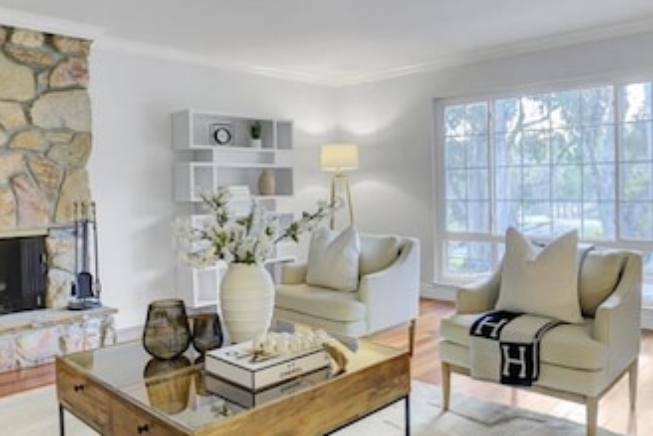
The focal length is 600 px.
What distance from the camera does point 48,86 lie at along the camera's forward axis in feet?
14.6

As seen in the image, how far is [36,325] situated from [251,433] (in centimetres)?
274

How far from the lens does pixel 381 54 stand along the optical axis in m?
5.37

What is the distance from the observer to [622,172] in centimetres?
457

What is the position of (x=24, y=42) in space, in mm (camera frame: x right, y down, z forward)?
(-2096, -1227, 4304)

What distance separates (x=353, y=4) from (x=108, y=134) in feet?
7.49

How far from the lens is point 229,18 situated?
4226mm

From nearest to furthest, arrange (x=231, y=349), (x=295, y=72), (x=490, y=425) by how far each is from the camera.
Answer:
(x=231, y=349) < (x=490, y=425) < (x=295, y=72)

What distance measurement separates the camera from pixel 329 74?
629cm

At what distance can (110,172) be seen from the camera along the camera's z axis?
16.2ft

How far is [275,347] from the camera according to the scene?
2193 millimetres

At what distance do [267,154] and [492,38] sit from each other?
2.33 metres

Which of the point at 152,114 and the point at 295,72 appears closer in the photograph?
the point at 152,114

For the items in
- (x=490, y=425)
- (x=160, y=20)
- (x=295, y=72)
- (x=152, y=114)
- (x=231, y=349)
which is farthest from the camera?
(x=295, y=72)

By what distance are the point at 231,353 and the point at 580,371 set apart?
145 cm

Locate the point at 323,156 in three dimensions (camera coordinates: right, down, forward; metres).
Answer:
(-0.02, -0.62, 6.00)

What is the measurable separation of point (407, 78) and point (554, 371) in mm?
3990

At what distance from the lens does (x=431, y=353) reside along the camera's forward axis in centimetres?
405

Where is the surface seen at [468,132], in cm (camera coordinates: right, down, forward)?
(135, -81, 558)

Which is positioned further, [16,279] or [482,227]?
[482,227]

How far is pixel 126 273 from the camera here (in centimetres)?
504

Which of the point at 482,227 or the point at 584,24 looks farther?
the point at 482,227

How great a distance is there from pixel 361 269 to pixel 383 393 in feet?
6.31
